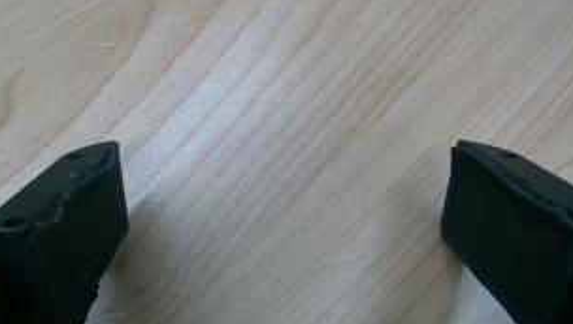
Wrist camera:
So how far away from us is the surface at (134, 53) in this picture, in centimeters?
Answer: Roughly 12.2 cm from the viewpoint.
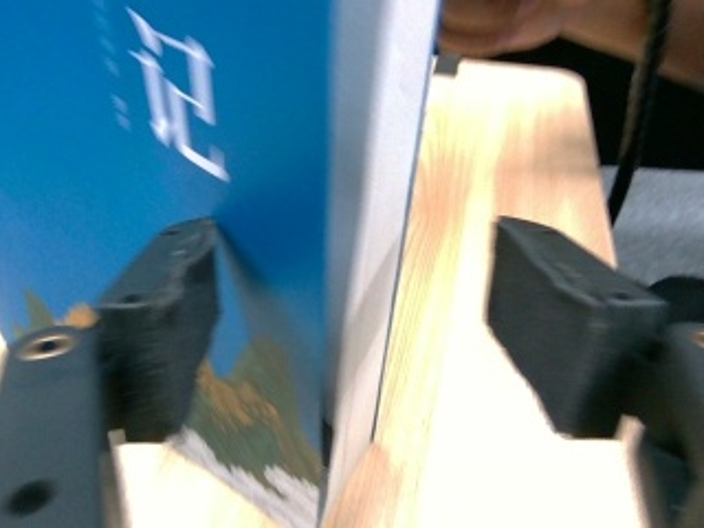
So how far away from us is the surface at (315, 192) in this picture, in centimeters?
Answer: Roughly 9.1 cm from the viewpoint.
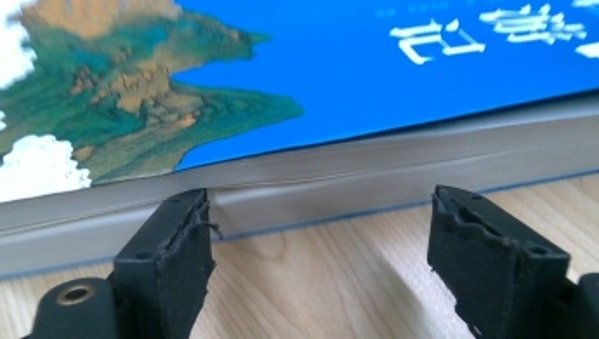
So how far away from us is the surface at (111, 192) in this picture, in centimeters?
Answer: Roughly 9.6 cm from the viewpoint.
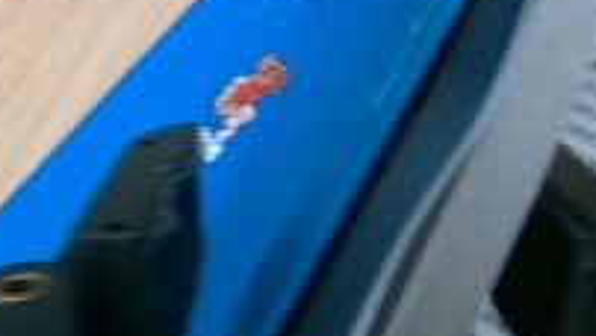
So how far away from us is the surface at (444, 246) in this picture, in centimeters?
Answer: Roughly 8.2 cm from the viewpoint.
